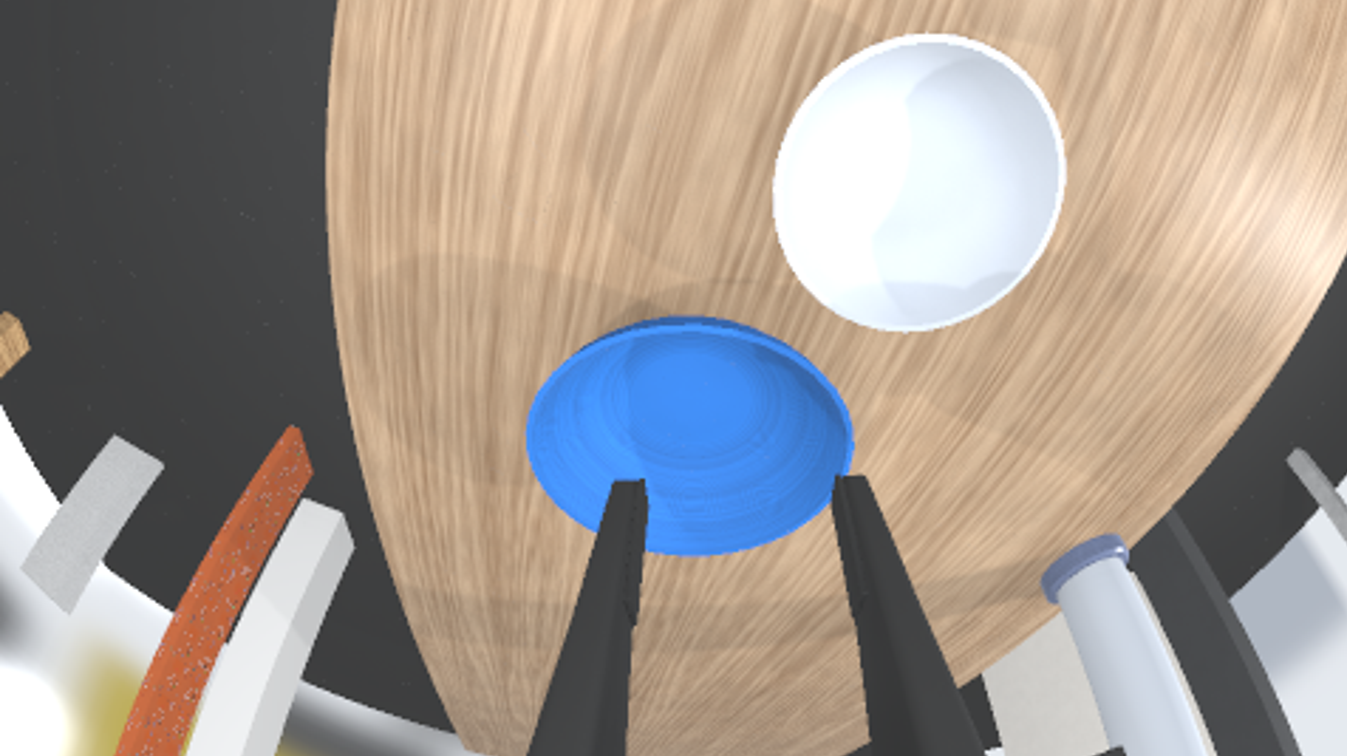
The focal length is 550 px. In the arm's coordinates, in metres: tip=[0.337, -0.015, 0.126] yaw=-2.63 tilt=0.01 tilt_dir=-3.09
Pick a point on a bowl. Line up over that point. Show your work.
Bowl: pixel (918, 182)
Spot straight below the gripper: (724, 260)
Offset right in the image ~ 0.080 m
Offset up in the image ~ 0.038 m
Image right, in the arm's axes = (cos(yaw), sin(yaw)) = (cos(-2.63), sin(-2.63)) = (-0.872, -0.490)
Image up, in the arm's axes = (-sin(yaw), cos(yaw)) = (0.490, -0.872)
Move = offset right * image right + offset up * image up = 0.080 * (-0.872, -0.490) + 0.038 * (0.490, -0.872) = (-0.051, -0.072) m
Target = tip + move = (0.337, -0.015) + (-0.051, -0.072) = (0.286, -0.087) m
Length of the move = sqrt((-0.051)**2 + (-0.072)**2) = 0.088 m
Lined up before moving (within 0.02 m)? 0.088 >= 0.02, so no
